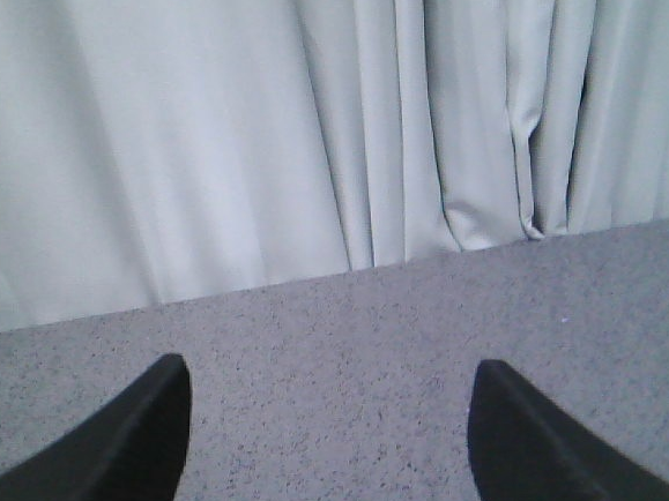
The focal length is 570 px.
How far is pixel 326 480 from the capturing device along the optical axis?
1.259 ft

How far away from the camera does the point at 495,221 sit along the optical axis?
0.58m

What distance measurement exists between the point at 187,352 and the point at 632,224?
0.47 metres

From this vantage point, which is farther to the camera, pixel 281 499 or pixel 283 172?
pixel 283 172

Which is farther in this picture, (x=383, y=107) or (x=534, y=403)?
(x=383, y=107)

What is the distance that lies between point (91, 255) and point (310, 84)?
25.5 centimetres

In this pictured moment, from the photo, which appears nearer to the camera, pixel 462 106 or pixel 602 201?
pixel 462 106

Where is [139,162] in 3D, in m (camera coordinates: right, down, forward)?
(-0.175, -0.079, 0.511)

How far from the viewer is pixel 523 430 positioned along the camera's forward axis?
0.09 meters

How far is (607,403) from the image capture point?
16.40 inches

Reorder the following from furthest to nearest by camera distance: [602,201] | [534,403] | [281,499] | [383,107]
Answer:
[602,201], [383,107], [281,499], [534,403]

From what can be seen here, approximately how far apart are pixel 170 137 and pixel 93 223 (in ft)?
0.35

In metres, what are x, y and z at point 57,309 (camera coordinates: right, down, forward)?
(-0.265, 0.057, 0.550)

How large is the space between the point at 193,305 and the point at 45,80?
235 millimetres

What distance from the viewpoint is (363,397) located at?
441mm

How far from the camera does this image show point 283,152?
504 millimetres

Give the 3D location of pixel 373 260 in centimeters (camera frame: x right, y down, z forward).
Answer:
(4.0, 1.0, 58.4)

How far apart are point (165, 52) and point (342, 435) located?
32.8 centimetres

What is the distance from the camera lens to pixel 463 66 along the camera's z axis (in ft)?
1.56

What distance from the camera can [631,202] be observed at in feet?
2.02

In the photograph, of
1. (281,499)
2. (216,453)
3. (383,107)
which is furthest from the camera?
(383,107)

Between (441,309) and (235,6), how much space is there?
12.19 inches

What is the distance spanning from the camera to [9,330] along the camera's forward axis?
55.2 centimetres
